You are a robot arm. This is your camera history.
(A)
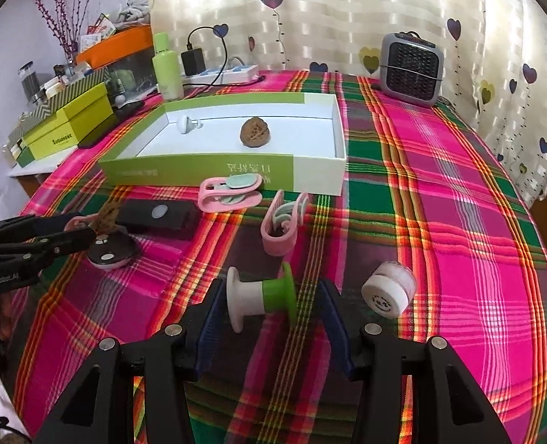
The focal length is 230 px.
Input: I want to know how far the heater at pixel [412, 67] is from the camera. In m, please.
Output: 0.284 m.
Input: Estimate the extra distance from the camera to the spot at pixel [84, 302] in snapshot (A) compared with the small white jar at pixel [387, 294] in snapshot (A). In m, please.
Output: 0.027 m.
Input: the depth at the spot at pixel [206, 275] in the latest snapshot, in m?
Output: 0.141 m.
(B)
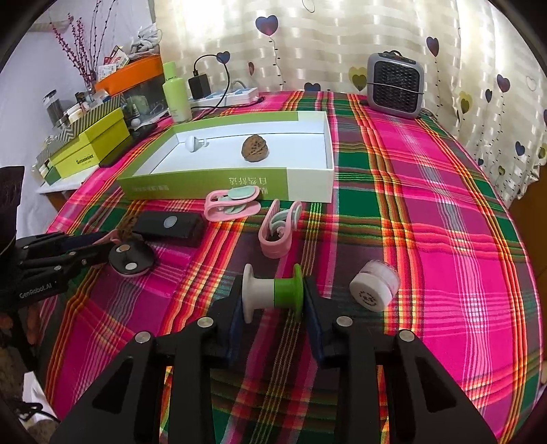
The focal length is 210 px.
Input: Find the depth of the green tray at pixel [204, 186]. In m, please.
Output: 0.188 m.
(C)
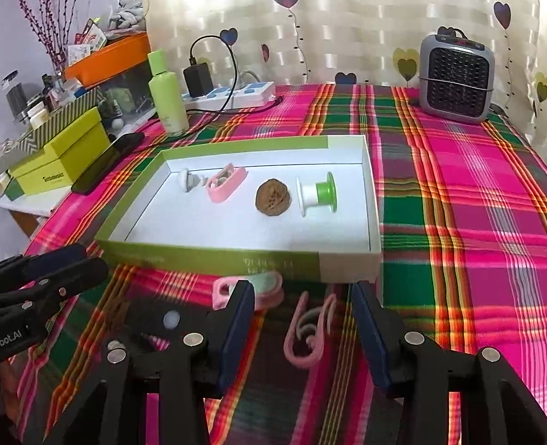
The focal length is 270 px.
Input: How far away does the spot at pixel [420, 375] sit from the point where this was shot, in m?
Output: 0.056 m.
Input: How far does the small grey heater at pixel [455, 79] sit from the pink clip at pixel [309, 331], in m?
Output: 0.378 m.
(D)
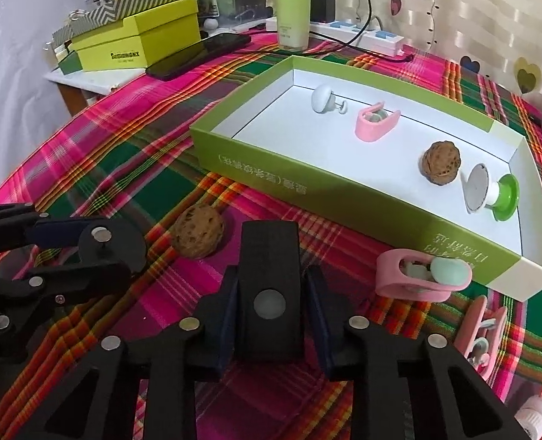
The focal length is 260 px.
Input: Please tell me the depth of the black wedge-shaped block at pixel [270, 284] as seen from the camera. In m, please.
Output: 0.107 m.
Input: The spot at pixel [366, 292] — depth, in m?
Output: 0.123 m.
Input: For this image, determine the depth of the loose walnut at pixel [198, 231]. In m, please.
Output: 0.126 m.
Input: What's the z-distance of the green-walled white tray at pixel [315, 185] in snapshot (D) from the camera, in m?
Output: 0.132 m.
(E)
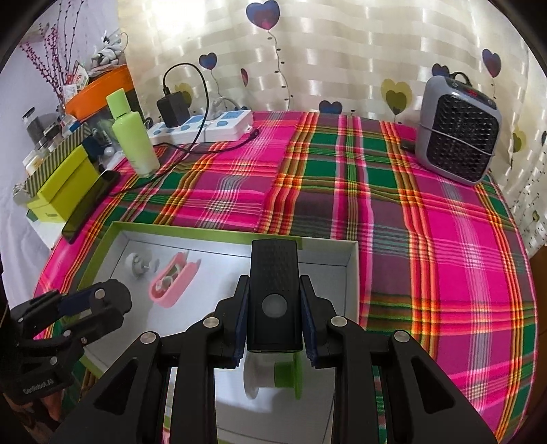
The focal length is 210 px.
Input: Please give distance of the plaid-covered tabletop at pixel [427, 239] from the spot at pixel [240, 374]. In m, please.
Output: 0.197 m.
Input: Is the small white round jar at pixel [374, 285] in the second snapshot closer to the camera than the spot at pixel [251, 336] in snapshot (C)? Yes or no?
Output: Yes.
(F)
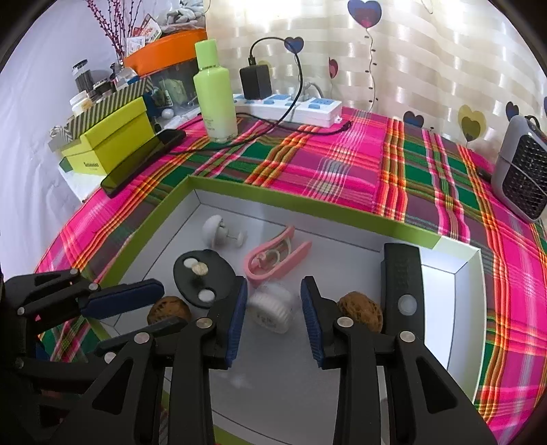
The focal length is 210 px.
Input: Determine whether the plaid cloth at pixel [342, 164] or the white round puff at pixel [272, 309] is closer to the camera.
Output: The white round puff.
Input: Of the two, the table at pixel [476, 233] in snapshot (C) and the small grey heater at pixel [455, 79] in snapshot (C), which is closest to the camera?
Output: The table.
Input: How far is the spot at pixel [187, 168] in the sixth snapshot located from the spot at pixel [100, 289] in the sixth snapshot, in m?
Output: 0.193 m.
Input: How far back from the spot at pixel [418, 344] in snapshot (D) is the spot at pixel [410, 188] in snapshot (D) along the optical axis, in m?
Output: 0.092 m.
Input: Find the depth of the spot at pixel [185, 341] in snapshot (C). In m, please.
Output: 0.077 m.
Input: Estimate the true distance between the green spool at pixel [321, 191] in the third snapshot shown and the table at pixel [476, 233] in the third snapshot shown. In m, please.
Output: 0.141 m.
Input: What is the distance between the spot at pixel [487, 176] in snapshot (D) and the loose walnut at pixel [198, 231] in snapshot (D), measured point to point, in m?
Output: 0.173 m.
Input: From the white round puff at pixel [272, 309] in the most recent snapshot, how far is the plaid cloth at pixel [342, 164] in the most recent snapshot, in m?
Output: 0.178 m.
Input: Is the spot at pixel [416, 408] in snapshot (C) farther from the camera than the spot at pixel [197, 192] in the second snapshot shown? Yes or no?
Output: No.
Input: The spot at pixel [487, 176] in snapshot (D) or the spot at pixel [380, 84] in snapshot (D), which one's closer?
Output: The spot at pixel [487, 176] in snapshot (D).
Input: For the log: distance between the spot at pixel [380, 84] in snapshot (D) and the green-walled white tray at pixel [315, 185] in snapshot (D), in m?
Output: 0.144 m.
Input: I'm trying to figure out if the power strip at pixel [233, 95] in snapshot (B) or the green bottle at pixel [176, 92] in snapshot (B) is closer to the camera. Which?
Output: The green bottle.
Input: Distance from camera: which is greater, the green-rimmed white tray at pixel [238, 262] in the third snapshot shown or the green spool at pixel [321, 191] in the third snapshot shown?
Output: The green spool.
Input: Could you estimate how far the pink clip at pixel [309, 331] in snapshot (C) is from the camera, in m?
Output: 0.146 m.
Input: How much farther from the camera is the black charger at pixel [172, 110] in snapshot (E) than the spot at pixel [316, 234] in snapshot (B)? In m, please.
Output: 0.153 m.
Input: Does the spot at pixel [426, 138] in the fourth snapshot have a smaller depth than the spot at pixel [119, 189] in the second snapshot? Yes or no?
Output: Yes.
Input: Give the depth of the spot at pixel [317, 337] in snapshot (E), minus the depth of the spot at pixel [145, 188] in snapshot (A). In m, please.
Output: -0.133 m.
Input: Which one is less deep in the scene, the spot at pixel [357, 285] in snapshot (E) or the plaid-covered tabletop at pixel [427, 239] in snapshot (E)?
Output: The spot at pixel [357, 285] in snapshot (E).
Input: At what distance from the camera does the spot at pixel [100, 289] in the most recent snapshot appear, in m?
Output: 0.096 m.
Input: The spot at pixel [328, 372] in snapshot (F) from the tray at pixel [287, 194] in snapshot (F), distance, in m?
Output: 0.116 m.
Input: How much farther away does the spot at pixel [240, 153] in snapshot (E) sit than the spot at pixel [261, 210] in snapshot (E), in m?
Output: 0.077 m.
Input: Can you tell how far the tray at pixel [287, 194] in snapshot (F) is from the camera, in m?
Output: 0.140 m.
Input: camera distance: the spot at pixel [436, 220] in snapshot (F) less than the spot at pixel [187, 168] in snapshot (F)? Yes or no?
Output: Yes.
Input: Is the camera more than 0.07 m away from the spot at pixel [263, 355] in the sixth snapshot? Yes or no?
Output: Yes.
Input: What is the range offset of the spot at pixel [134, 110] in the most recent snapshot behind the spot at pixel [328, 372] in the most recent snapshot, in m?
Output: 0.199 m.
